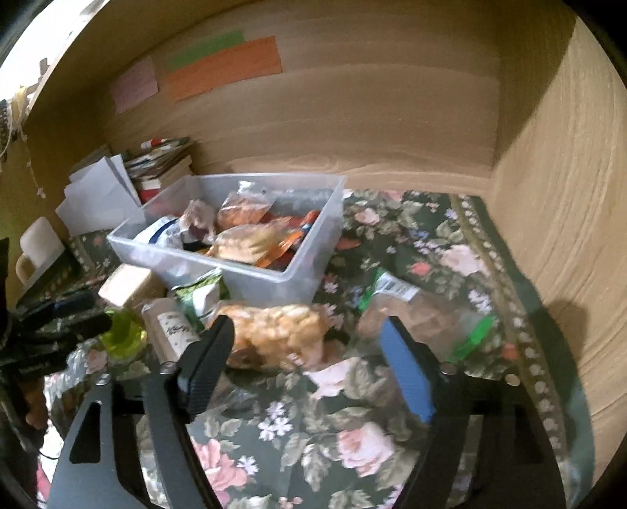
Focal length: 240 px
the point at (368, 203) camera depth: 33 centimetres.
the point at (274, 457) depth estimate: 11 centimetres.
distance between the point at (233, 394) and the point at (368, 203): 29 centimetres.
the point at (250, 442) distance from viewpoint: 12 centimetres.
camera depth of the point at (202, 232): 25 centimetres.
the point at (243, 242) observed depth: 20 centimetres.
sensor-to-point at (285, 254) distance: 20 centimetres.
